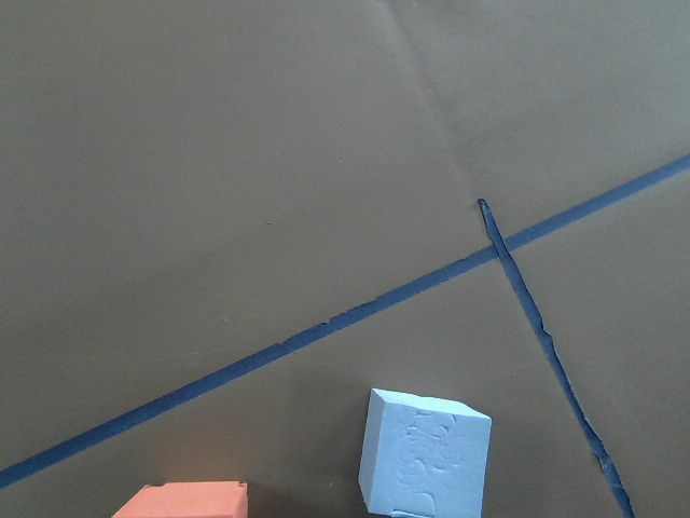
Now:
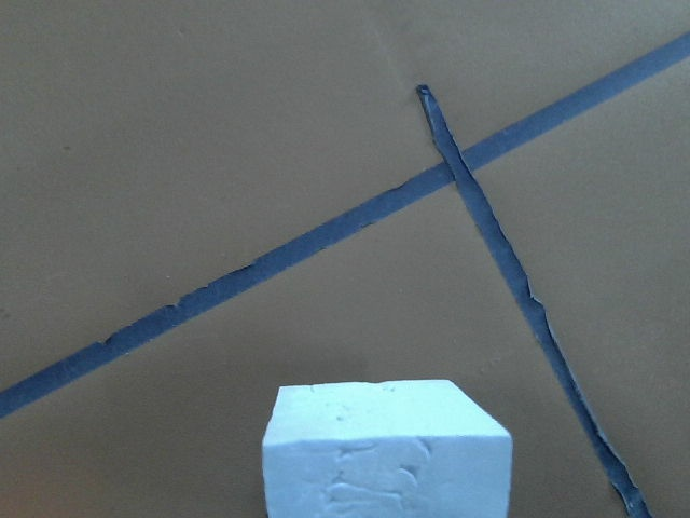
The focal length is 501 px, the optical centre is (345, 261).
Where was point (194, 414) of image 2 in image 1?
[336, 392]
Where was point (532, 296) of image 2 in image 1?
[544, 329]
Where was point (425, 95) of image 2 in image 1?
[483, 204]
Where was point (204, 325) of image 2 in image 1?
[344, 336]
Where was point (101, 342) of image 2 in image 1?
[280, 343]
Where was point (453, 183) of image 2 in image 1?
[498, 258]
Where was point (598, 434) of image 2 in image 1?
[584, 419]
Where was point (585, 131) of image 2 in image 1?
[579, 229]
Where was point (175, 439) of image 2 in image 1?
[323, 406]
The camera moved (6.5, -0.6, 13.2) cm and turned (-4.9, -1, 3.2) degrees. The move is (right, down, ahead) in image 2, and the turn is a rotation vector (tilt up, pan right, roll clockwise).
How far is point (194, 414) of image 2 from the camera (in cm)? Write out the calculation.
Match in image 1: (336, 392)
Lens distortion: small
Without the rotation = (336, 392) rotated by (4.9, 1, -3.2) degrees = (351, 347)
Parallax in x = 351 − 194 = 157 px
Pixels from centre = 351 − 345 = 6 px
Depth = (focal length × move right − pixels from centre × move ahead) ÷ parallax = (501 × 6.5 − 6 × 13.2) ÷ 157 = (3256.5 − 79.2) ÷ 157 = 3177.3 ÷ 157 = 20.2 cm
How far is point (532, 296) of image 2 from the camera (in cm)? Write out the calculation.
Match in image 1: (544, 329)
Lens distortion: small
Without the rotation = (544, 329) rotated by (4.9, 1, -3.2) degrees = (555, 275)
Parallax in x = 555 − 532 = 23 px
Pixels from centre = 555 − 345 = 210 px
Depth = (focal length × move right − pixels from centre × move ahead) ÷ parallax = (501 × 6.5 − 210 × 13.2) ÷ 23 = (3256.5 − 2772) ÷ 23 = 484.5 ÷ 23 = 21.1 cm
